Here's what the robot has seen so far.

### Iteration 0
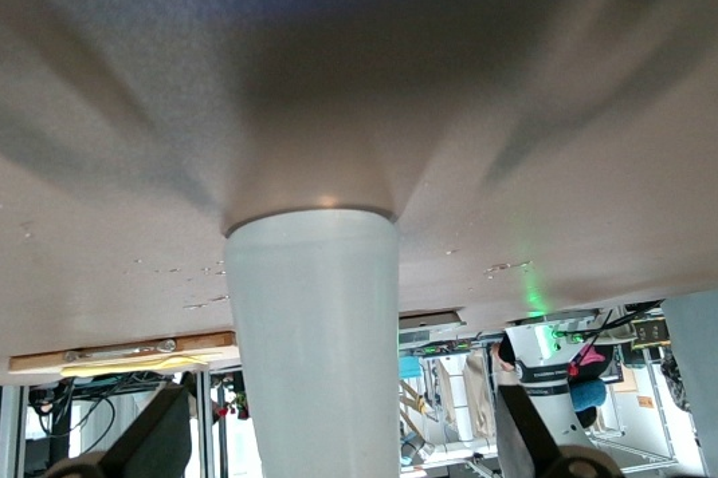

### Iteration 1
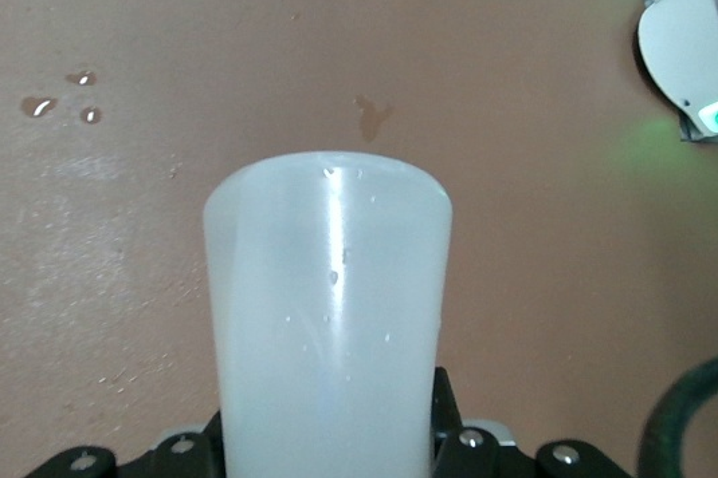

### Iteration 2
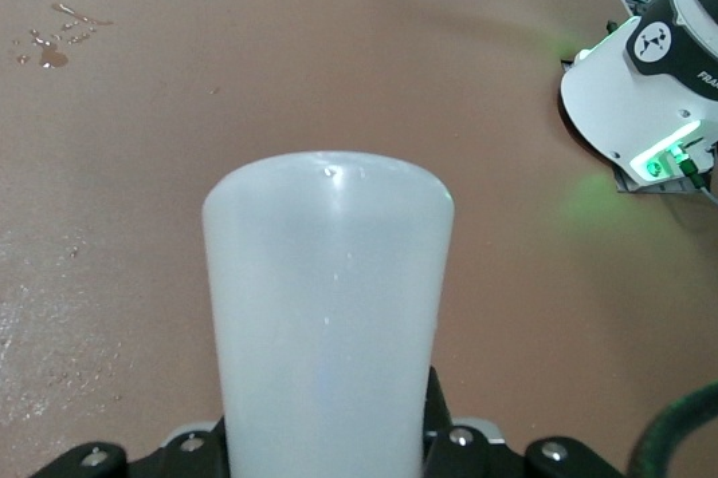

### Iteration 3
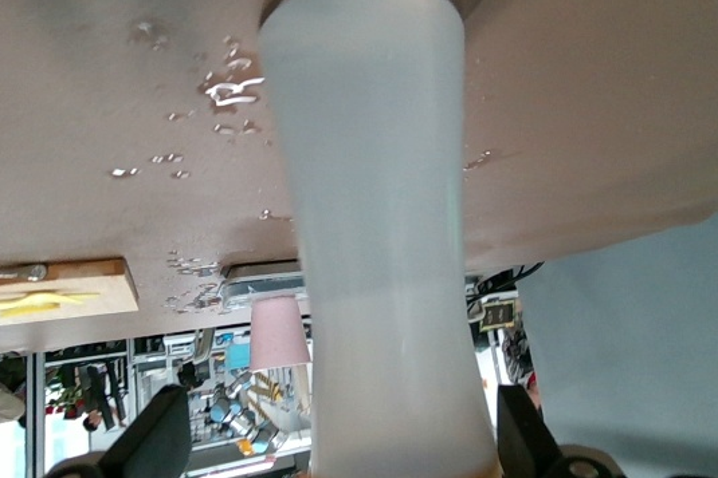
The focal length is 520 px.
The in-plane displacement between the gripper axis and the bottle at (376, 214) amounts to 1 centimetre to the right and 6 centimetres up.
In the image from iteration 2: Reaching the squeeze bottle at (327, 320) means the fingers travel 0 centimetres to the left, 4 centimetres up and 5 centimetres back.
